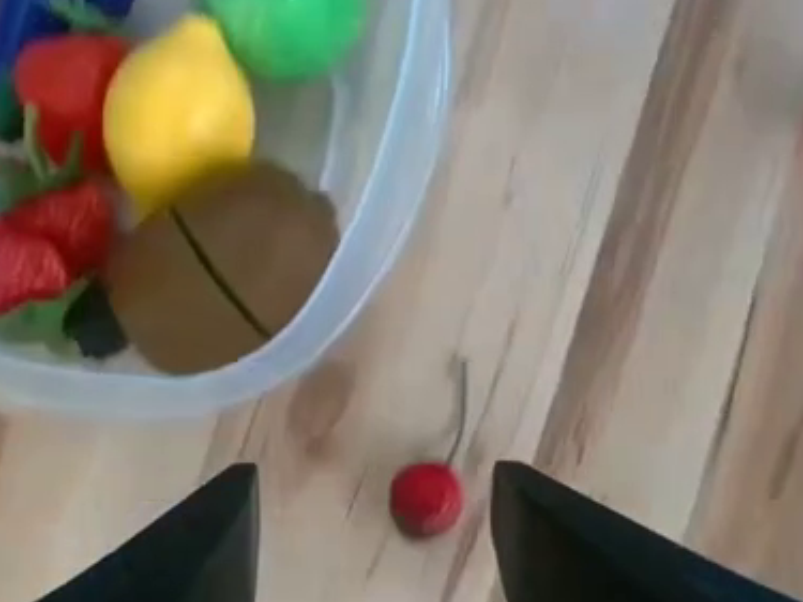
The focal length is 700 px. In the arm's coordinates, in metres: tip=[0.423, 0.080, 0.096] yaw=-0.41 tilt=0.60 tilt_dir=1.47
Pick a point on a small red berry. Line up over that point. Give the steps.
Small red berry: pixel (429, 500)
Going straight down, the gripper lands at: (420, 507)
Error right in the image ≈ 0.002 m
Error up in the image ≈ 0.002 m
Image right, in the arm's axes = (cos(yaw), sin(yaw)) = (cos(-0.41), sin(-0.41)) = (0.917, -0.399)
Image up, in the arm's axes = (-sin(yaw), cos(yaw)) = (0.399, 0.917)
Move = error right × image right + error up × image up = 0.002 × (0.917, -0.399) + 0.002 × (0.399, 0.917) = (0.003, 0.001) m
New position = tip + move = (0.423, 0.080) + (0.003, 0.001) = (0.426, 0.081) m
Length of the move = √(0.003² + 0.001²) = 0.003 m
Lined up already (within 0.02 m)? 0.003 < 0.02, so yes
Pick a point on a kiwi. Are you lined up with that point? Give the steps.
Kiwi: pixel (210, 264)
Going straight down, the gripper lands at: (420, 507)
Error right in the image ≈ -0.047 m
Error up in the image ≈ 0.058 m
Image right, in the arm's axes = (cos(yaw), sin(yaw)) = (cos(-0.41), sin(-0.41)) = (0.917, -0.399)
Image up, in the arm's axes = (-sin(yaw), cos(yaw)) = (0.399, 0.917)
Move = error right × image right + error up × image up = -0.047 × (0.917, -0.399) + 0.058 × (0.399, 0.917) = (-0.020, 0.072) m
New position = tip + move = (0.423, 0.080) + (-0.020, 0.072) = (0.403, 0.152) m
Length of the move = √((-0.020)² + 0.072²) = 0.075 m
Lined up (within 0.02 m)? 0.075 ≥ 0.02, so no
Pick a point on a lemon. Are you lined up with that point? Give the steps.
Lemon: pixel (176, 110)
Going straight down, the gripper lands at: (420, 507)
Error right in the image ≈ -0.061 m
Error up in the image ≈ 0.105 m
Image right, in the arm's axes = (cos(yaw), sin(yaw)) = (cos(-0.41), sin(-0.41)) = (0.917, -0.399)
Image up, in the arm's axes = (-sin(yaw), cos(yaw)) = (0.399, 0.917)
Move = error right × image right + error up × image up = -0.061 × (0.917, -0.399) + 0.105 × (0.399, 0.917) = (-0.014, 0.121) m
New position = tip + move = (0.423, 0.080) + (-0.014, 0.121) = (0.409, 0.201) m
Length of the move = √((-0.014)² + 0.121²) = 0.122 m
Lined up (within 0.02 m)? 0.122 ≥ 0.02, so no
